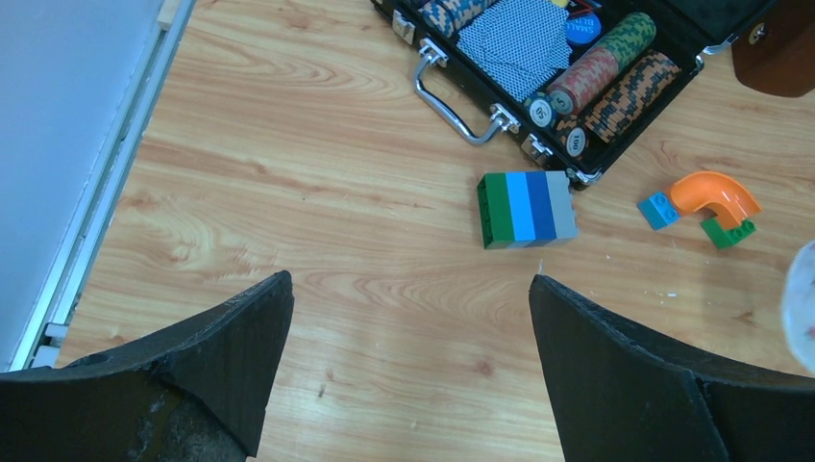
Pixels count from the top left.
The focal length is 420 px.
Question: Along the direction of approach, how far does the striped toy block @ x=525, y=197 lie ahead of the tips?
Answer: 17.9 cm

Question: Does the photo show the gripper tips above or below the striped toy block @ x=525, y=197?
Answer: below

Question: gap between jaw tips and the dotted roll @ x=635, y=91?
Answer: 37.0 cm

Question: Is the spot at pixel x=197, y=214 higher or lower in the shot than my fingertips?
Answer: higher

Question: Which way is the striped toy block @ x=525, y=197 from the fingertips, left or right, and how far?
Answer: 9.9 cm right

